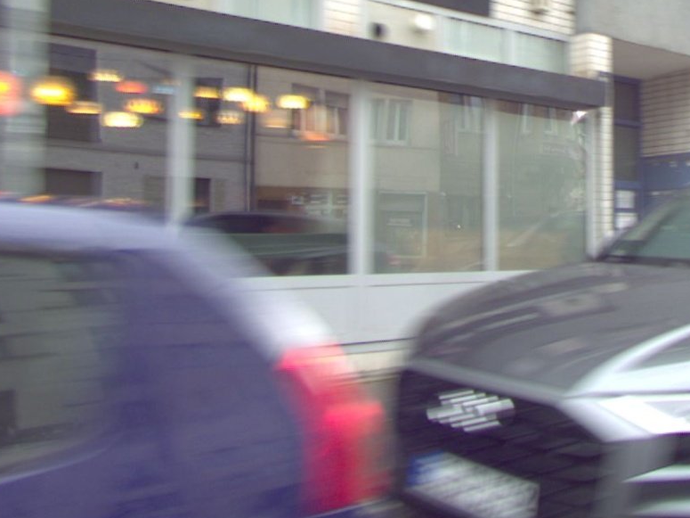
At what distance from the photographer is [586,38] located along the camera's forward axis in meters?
8.87

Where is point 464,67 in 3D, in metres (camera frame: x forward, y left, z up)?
(7.58, -1.04, 1.61)

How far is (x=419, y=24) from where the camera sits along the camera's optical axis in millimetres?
7886

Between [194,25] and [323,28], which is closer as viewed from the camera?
[194,25]

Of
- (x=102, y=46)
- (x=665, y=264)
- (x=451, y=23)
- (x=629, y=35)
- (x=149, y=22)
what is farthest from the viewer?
(x=629, y=35)

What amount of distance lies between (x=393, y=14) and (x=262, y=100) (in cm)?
162

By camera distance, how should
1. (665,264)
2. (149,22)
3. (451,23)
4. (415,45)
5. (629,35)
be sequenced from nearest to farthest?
(665,264)
(149,22)
(415,45)
(451,23)
(629,35)

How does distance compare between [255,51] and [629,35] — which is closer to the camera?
[255,51]

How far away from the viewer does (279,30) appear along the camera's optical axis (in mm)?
6649

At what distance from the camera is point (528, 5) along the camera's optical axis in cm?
865

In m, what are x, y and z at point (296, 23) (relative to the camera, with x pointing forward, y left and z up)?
(6.69, 0.36, 1.71)

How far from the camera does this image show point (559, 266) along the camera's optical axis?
3927 millimetres

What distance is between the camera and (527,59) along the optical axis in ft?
28.5

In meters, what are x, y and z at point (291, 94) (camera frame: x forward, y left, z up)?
(7.18, 0.42, 1.28)

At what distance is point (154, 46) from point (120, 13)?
462mm

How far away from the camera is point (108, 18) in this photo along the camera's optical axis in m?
6.00

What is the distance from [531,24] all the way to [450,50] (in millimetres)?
1089

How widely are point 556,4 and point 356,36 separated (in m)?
2.61

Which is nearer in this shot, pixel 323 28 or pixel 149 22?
pixel 149 22

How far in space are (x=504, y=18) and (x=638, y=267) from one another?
17.6 ft

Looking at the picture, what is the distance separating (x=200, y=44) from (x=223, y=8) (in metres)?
0.53

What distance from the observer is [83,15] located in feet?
19.4

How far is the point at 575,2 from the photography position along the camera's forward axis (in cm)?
900
